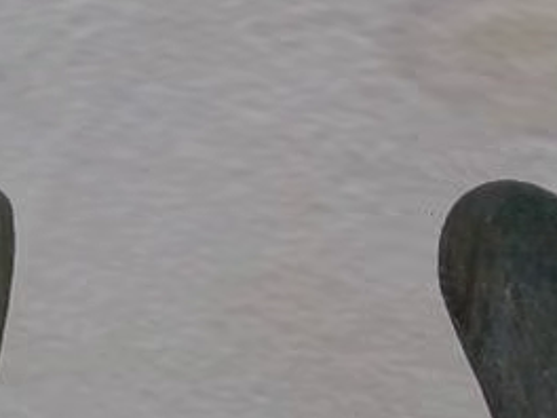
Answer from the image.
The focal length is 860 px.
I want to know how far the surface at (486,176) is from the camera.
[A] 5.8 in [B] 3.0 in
A
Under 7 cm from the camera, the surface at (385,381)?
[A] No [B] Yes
A
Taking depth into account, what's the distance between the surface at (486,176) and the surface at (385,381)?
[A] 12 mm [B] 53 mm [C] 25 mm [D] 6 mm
B
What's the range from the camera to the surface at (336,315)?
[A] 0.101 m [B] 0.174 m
B
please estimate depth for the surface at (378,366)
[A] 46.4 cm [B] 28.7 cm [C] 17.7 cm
C
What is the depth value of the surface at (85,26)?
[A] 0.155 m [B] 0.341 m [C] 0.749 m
A
